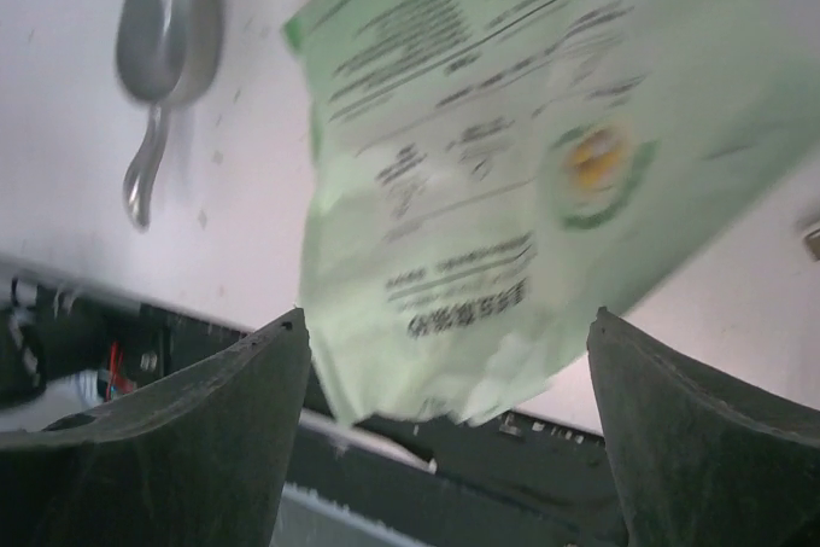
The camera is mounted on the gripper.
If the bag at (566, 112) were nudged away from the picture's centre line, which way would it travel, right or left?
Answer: Right
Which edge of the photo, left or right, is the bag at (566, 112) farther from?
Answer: Left
